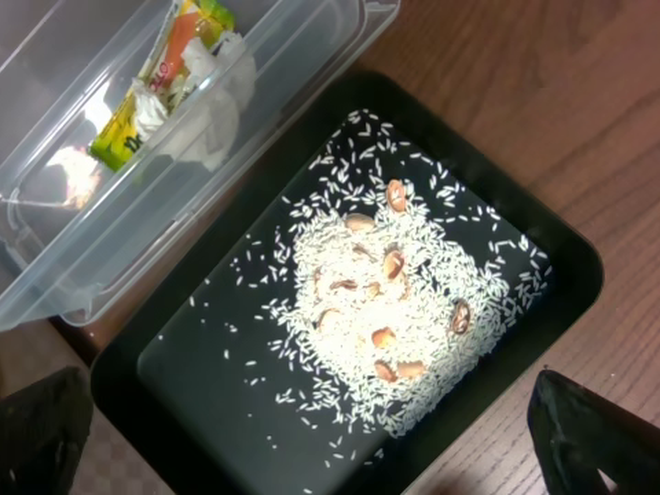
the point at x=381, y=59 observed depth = 292 mm.
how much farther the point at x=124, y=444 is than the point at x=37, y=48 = 42 mm.
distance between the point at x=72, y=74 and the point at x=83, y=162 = 62 mm.
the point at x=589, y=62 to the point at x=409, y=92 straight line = 107 mm.
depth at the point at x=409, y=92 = 289 mm.
